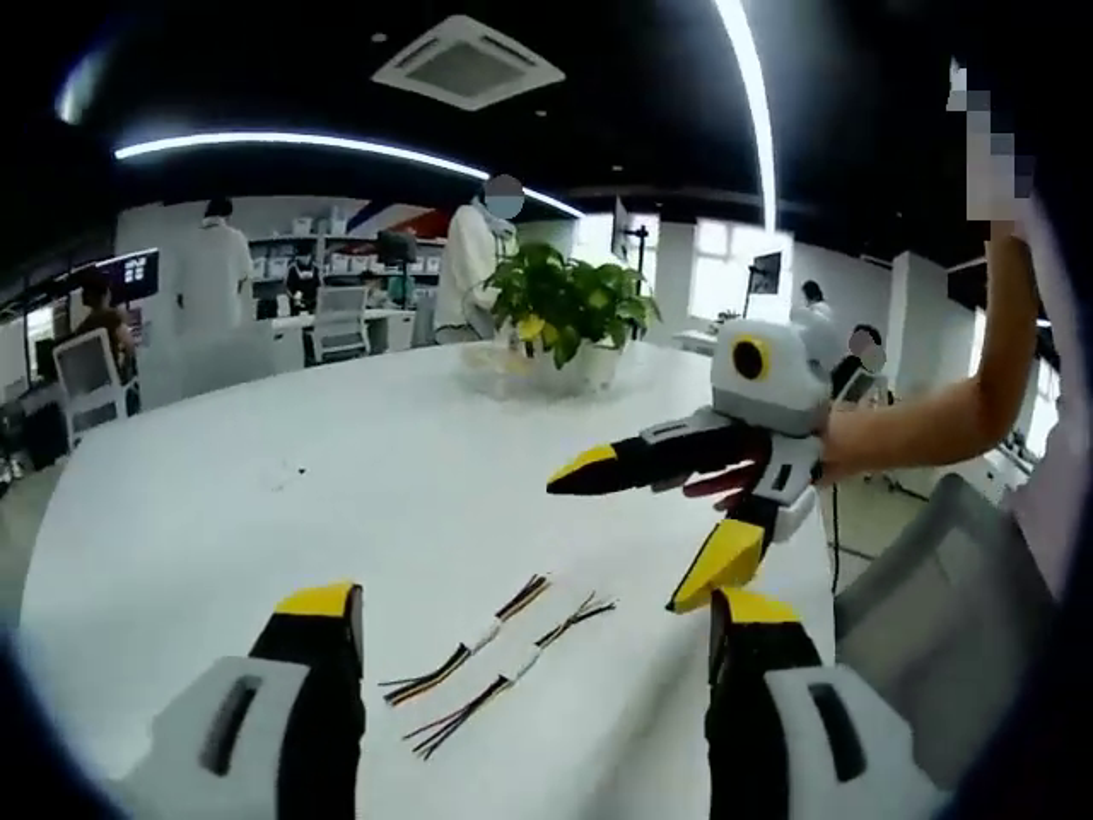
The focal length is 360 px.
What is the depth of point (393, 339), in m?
3.143
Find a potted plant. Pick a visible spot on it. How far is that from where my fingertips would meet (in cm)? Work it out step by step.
Where the fingertips would meet: pixel (537, 562), depth: about 12.4 cm
Potted plant: pixel (574, 311), depth: about 70.3 cm
Forward = object depth - fingertip depth = 70.3 - 12.4 = 57.9 cm
Right of the fingertips: about 6.3 cm
Down from the fingertips: about -27.7 cm
Total distance = sqrt(forward^2 + right^2 + down^2) = sqrt(57.9^2 + 6.3^2 + (-27.7)^2) = 64.5 cm
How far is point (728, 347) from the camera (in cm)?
20.1
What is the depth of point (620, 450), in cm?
18.6
